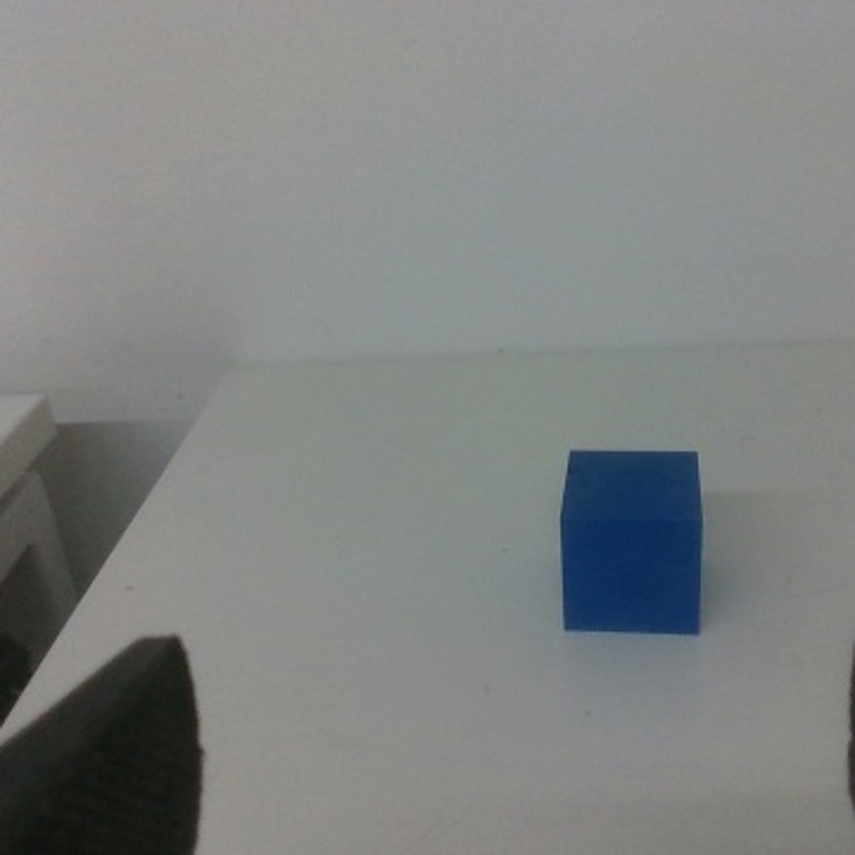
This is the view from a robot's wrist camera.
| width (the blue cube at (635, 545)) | 5.0 cm |
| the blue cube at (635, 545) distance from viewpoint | 38.9 cm |
